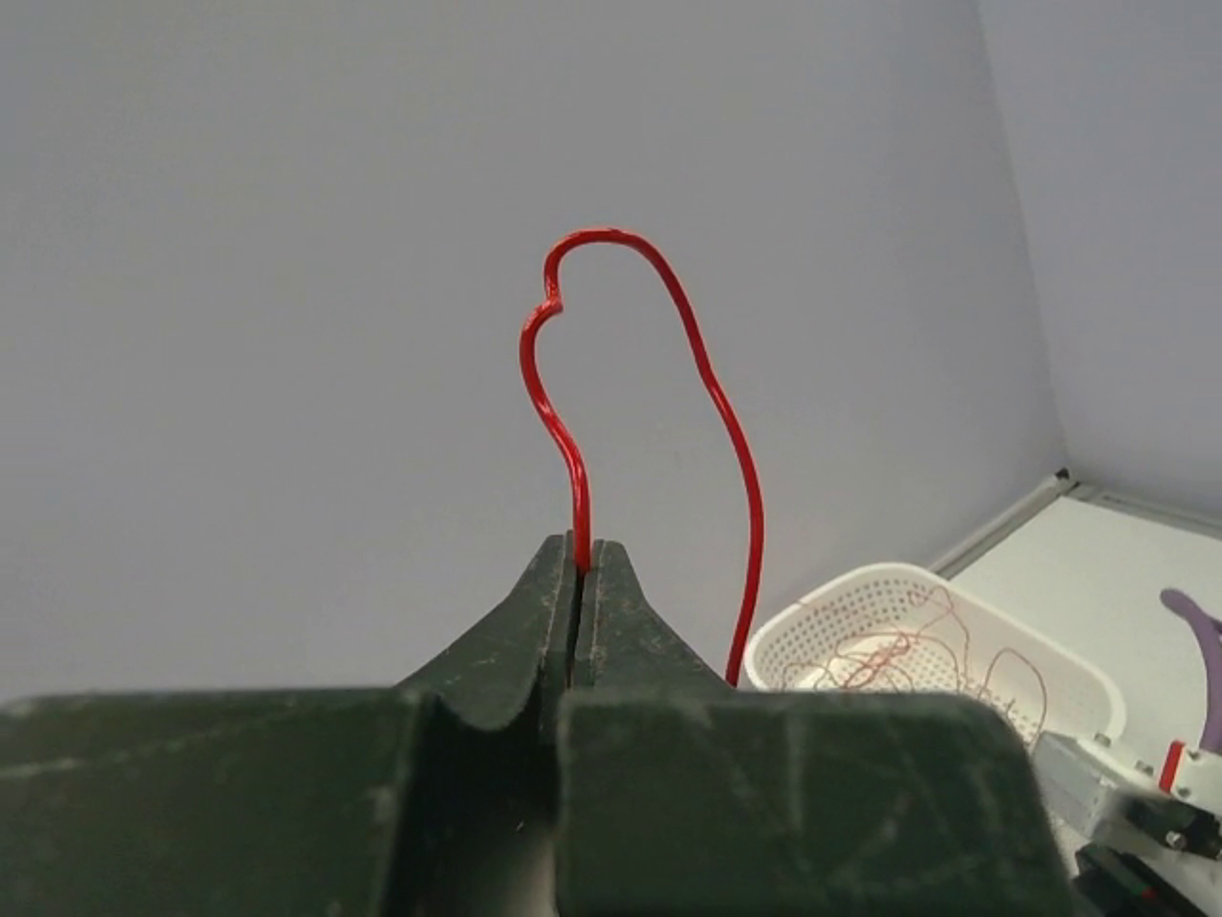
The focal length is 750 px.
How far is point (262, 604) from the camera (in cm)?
64.1
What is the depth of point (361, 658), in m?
0.691
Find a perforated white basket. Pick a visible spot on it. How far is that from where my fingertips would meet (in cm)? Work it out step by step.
Where the fingertips would meet: pixel (587, 551), depth ≈ 14.9 cm
Perforated white basket: pixel (888, 625), depth ≈ 89.5 cm
Forward = object depth − fingertip depth = 89.5 − 14.9 = 74.6 cm
Right of the fingertips ≈ 33.3 cm
Down from the fingertips ≈ 17.1 cm
Total distance = √(forward² + right² + down²) = √(74.6² + 33.3² + 17.1²) = 83.5 cm
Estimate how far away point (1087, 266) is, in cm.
86.8
